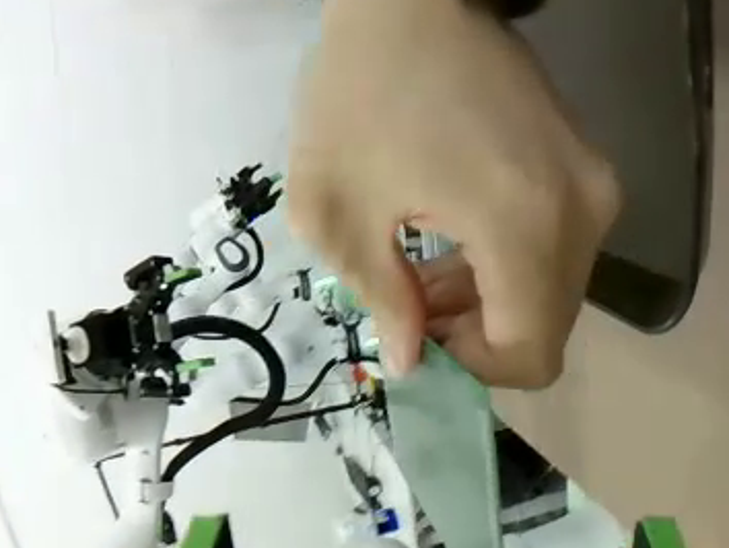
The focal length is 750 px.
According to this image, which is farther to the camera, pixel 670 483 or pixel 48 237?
pixel 48 237

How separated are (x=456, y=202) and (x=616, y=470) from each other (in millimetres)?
638

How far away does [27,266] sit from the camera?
2862 millimetres

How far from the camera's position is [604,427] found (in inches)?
29.85

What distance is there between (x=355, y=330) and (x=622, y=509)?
1.29 metres

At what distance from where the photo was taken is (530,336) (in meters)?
0.20

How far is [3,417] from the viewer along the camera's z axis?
296.3 cm

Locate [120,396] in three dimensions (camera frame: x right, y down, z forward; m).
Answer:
(-0.292, 0.142, 0.839)

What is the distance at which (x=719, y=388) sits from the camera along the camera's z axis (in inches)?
21.90

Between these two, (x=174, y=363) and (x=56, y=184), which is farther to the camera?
(x=56, y=184)

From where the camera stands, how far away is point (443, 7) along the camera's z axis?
0.645ft

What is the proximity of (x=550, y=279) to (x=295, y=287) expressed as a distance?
2.59 m

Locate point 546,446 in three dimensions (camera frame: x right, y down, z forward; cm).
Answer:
(23.2, 21.9, 90.4)

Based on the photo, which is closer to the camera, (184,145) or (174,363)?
(174,363)

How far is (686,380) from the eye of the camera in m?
0.60

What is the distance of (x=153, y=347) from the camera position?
2.498 ft

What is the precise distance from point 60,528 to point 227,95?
6.926 feet

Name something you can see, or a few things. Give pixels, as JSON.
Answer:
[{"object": "PCB", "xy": [460, 472]}]
